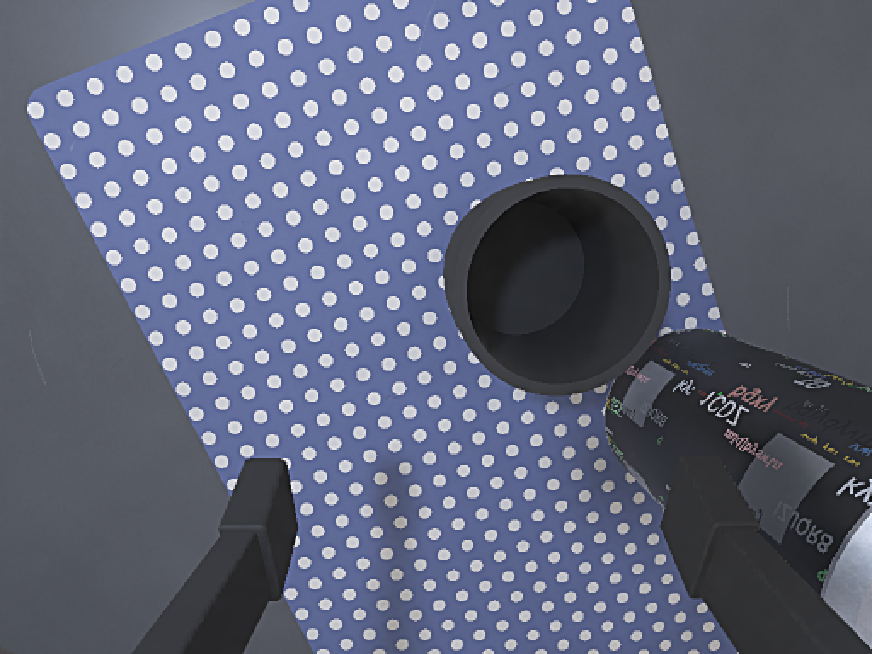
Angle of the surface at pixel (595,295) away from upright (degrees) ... 6 degrees
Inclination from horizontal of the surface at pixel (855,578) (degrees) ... 45 degrees
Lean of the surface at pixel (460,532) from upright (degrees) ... 90 degrees
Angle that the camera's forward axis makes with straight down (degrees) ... 13 degrees
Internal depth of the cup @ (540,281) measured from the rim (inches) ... 2.0 inches
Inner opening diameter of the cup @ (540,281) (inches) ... 2.1 inches
